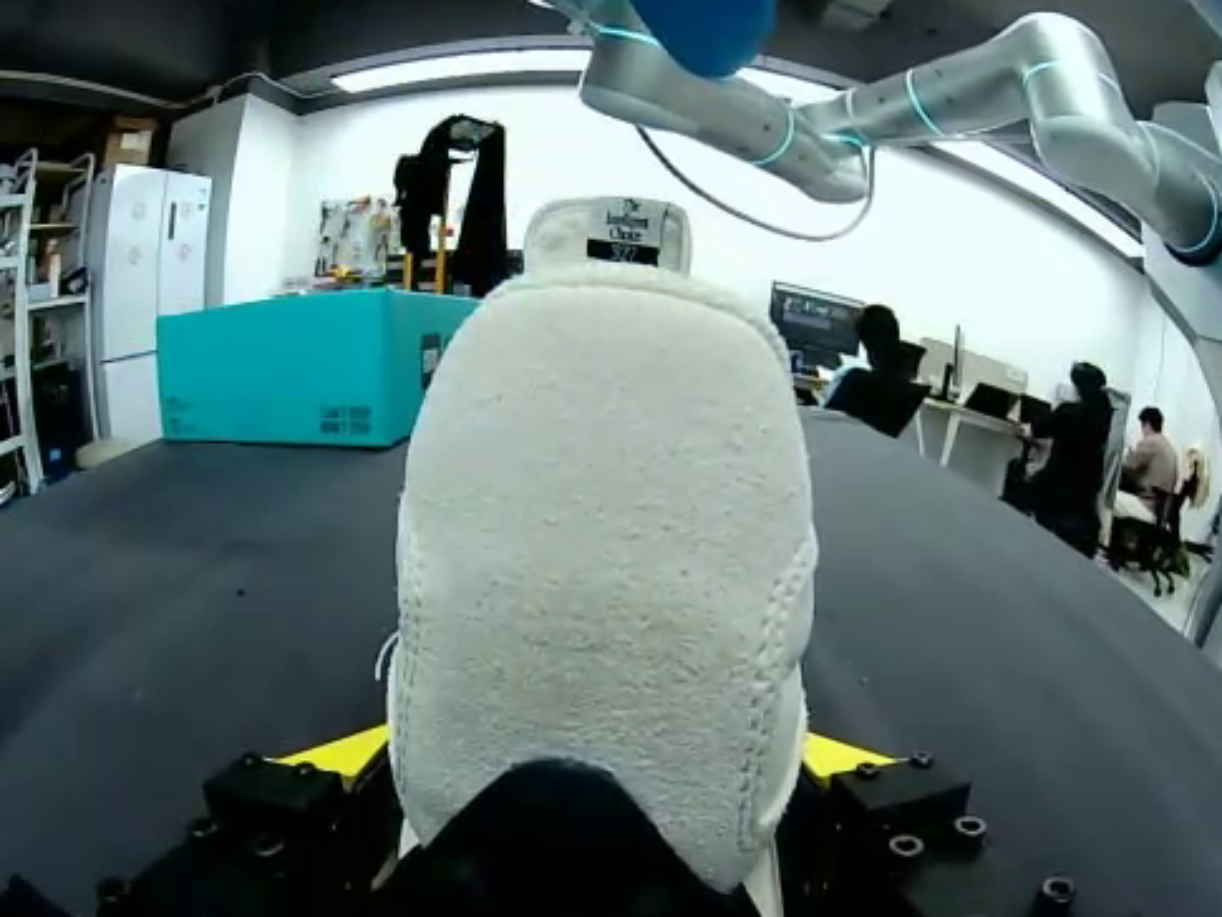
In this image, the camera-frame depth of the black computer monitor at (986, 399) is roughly 253.3 centimetres.
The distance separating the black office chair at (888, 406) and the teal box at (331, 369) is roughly 217.8 centimetres.
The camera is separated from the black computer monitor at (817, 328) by 282.3 centimetres.
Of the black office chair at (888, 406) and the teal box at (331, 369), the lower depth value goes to the teal box.
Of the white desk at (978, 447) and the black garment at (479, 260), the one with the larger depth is the white desk.
